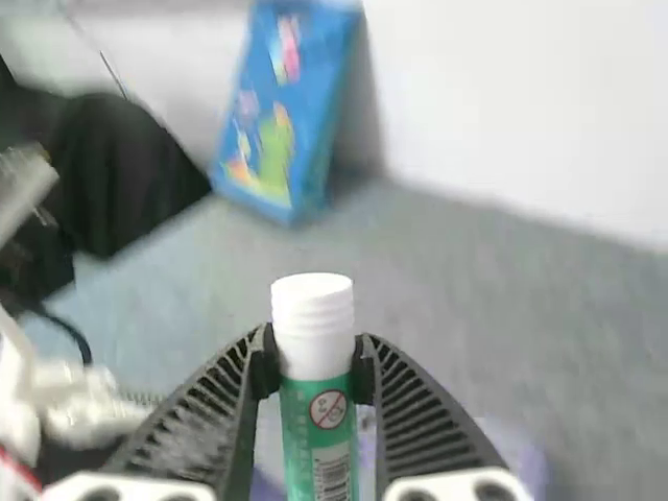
Input: What's the as-the-crow-flies distance from the blue box at (287, 116) to the wall at (522, 94), in meters? Round it. Answer in JSON.
Output: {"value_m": 0.34}
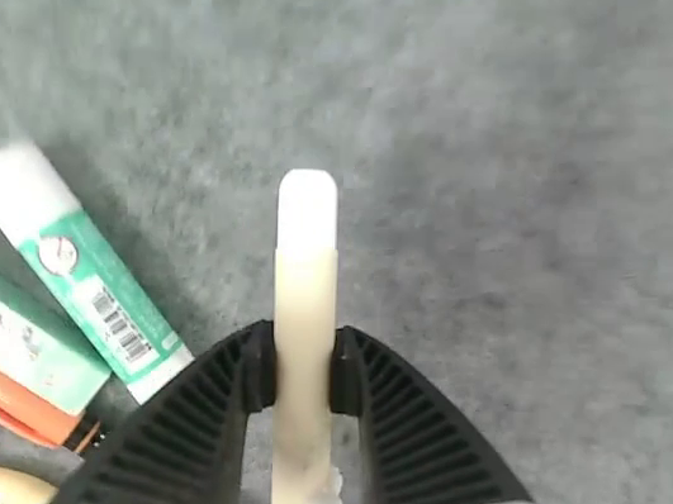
Input: What's the as-the-crow-flies distance from point (497, 443) to point (134, 151), in meters? Round it. Answer in JSON.
Output: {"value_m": 0.15}
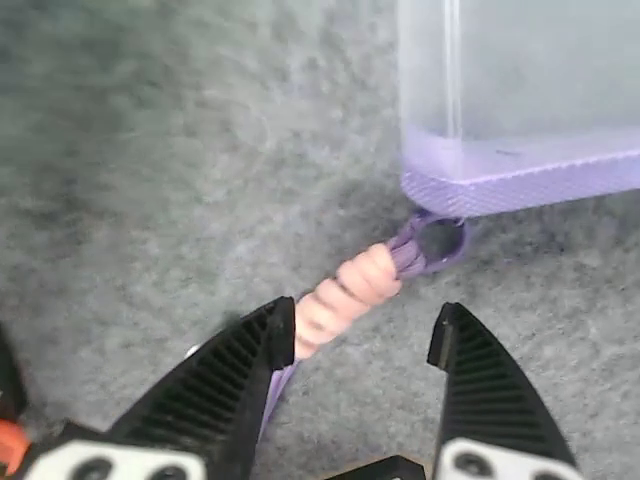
Input: What's the as-the-crow-flies distance from point (156, 103) to point (296, 259), in meters? Round it. Answer in JSON.
Output: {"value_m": 0.06}
